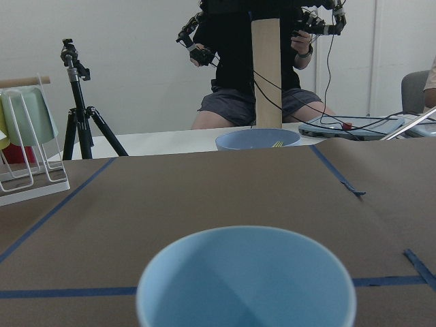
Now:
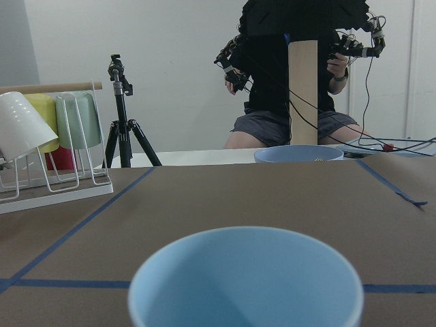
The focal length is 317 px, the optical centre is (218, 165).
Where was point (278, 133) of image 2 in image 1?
[245, 111]
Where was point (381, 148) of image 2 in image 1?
[340, 127]
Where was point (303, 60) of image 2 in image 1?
[266, 39]
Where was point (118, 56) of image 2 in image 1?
[71, 41]
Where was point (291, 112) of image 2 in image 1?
[256, 91]
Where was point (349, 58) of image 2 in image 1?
[311, 35]
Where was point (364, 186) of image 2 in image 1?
[313, 175]
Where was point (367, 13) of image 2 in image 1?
out of view
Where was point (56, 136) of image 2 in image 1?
[4, 135]
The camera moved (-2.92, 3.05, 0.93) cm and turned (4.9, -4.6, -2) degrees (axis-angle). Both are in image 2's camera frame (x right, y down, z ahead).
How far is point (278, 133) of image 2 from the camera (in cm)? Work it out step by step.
In image 1: (245, 111)
Lens distortion: small
With the camera's turn undone = (245, 111) rotated by (-4.9, 4.6, 2) degrees = (272, 140)
Shift in y = 140 - 133 = 7 px, too small to triangulate
Estimated depth ~ 145.6 cm
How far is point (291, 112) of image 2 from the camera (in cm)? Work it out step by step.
In image 1: (256, 91)
Lens distortion: small
With the camera's turn undone = (256, 91) rotated by (-4.9, 4.6, 2) degrees = (283, 120)
Shift in x = 283 - 291 = -8 px, too small to triangulate
Estimated depth ~ 117.7 cm
